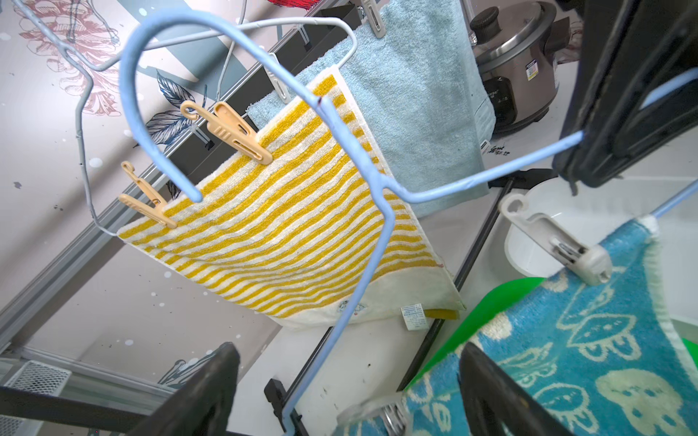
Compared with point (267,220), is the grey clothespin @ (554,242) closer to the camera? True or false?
true
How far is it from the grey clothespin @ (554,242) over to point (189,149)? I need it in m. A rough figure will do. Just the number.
0.52
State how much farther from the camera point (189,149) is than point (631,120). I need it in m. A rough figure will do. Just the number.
0.35
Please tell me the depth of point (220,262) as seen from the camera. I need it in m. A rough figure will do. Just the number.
0.33
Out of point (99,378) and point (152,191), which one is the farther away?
point (99,378)
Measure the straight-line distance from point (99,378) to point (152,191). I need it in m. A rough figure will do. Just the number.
0.47
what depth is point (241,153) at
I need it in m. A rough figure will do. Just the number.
0.22
